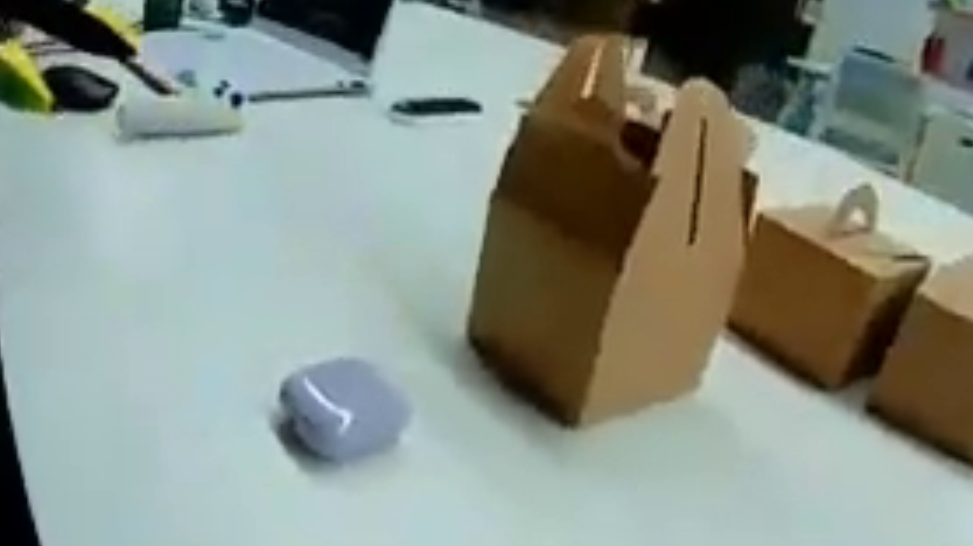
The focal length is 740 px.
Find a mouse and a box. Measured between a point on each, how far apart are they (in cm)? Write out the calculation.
Mouse: pixel (82, 92), depth: about 59.7 cm
Box: pixel (617, 222), depth: about 31.9 cm
Gap across the image: about 53.3 cm
Depth gap = 59.7 - 31.9 = 27.8 cm
Total distance = sqrt(gap across the image^2 + depth gap^2) = sqrt(53.3^2 + 27.8^2) = 60.1 cm
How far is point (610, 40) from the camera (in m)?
0.381
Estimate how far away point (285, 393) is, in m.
0.294
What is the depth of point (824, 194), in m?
0.925
